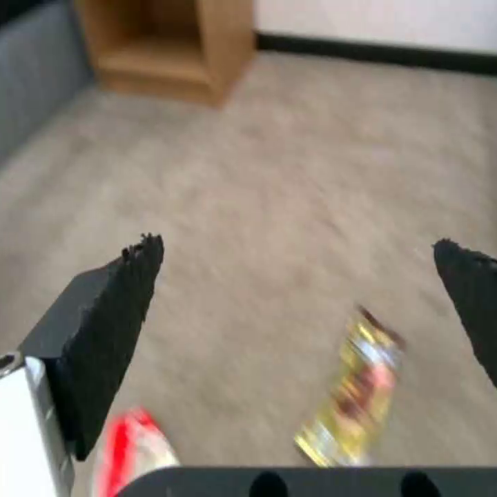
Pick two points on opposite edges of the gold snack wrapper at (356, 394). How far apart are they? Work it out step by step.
Actual size ≈ 7.9 cm
Opposite edges: (334, 384), (389, 409)
Apparent size = √((389 − 334)² + (409 − 384)²) = 60 px
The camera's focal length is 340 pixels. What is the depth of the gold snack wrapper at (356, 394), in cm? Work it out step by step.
Depth = focal length × actual size / apparent size = 340 × 7.9 / 60 = 44.8 cm
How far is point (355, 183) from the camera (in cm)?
73.3
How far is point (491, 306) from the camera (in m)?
0.097
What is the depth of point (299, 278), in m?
0.596
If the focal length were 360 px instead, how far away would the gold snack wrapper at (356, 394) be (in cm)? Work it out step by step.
Depth = focal length × actual size / apparent size = 360 × 7.9 / 60 = 47.4 cm
